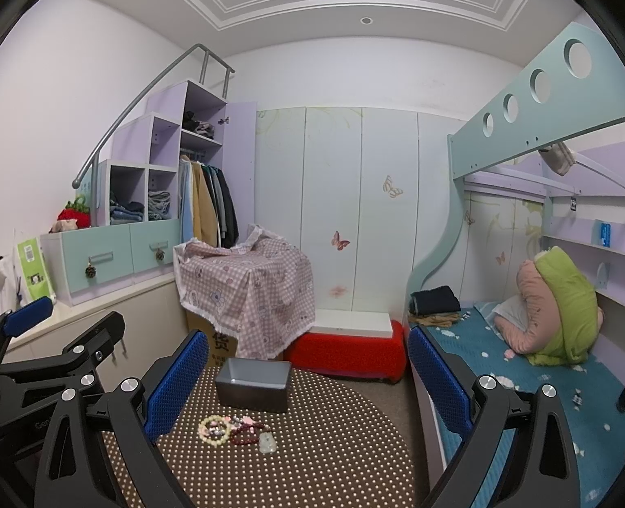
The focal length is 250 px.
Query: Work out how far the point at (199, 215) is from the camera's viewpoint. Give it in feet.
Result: Measured from the camera, the point at (199, 215) is 4.5 ft away.
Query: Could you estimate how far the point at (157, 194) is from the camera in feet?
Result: The range from the camera to the point at (157, 194) is 3.9 ft.
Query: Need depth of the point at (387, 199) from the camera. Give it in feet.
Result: The camera sees the point at (387, 199) at a depth of 5.4 ft.
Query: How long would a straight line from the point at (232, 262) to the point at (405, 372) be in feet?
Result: The straight-line distance between the point at (232, 262) and the point at (405, 372) is 4.5 ft.
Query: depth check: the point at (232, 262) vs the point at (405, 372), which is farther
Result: Comparing the point at (405, 372) and the point at (232, 262), the more distant object is the point at (405, 372).
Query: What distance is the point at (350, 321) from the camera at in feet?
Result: The point at (350, 321) lies at roughly 5.3 ft from the camera.
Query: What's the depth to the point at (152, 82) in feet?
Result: From the lens, the point at (152, 82) is about 3.1 ft away.
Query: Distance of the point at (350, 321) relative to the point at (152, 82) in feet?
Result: The real-world distance between the point at (152, 82) and the point at (350, 321) is approximately 6.3 ft.
